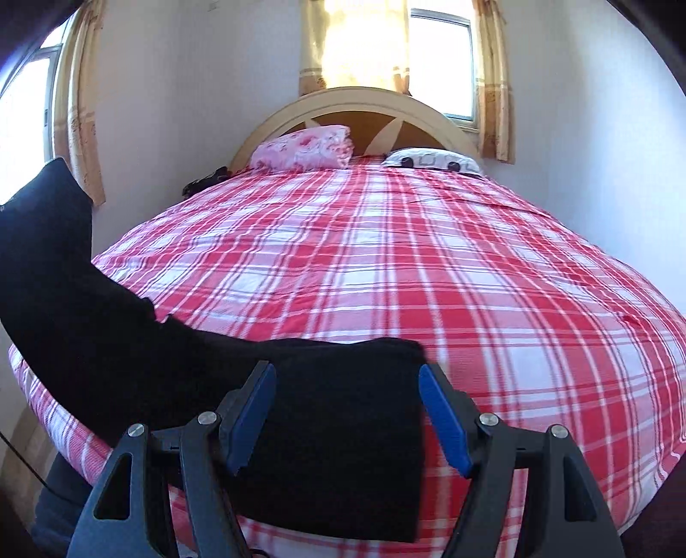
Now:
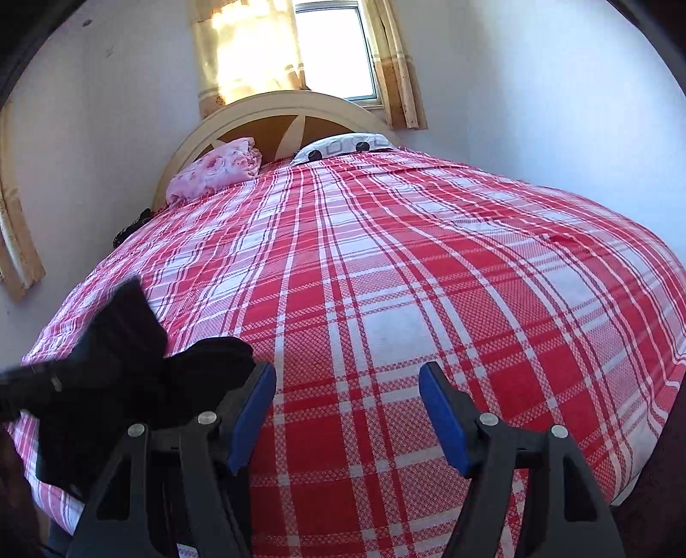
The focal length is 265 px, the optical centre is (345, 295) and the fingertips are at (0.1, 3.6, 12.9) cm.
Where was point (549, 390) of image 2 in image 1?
[608, 431]
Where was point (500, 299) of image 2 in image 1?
[591, 358]
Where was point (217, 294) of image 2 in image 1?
[345, 284]
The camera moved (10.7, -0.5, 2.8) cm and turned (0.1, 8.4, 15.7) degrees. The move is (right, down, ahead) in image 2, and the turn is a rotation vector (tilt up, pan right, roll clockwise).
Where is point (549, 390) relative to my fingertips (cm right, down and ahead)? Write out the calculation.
Same point in image 1: (608, 431)
Lens distortion: too large to triangulate
Depth by eye ≈ 11.9 cm
Right of the camera ≈ 12.6 cm
Down from the camera ≈ 5.9 cm
Offset = (right, down, depth) - fingertips = (12.6, 5.9, 11.9) - (0.1, 3.6, 12.9) = (12.5, 2.3, -1.0) cm
Between the fingers? no
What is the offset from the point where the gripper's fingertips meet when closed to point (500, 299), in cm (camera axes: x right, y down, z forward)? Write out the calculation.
Same point in image 1: (591, 358)
Lens distortion: too large to triangulate
Depth by eye ≈ 17.5 cm
Right of the camera ≈ 11.7 cm
Down from the camera ≈ 0.3 cm
Offset = (right, down, depth) - fingertips = (11.7, 0.3, 17.5) - (0.1, 3.6, 12.9) = (11.6, -3.3, 4.6) cm
Between the fingers? no
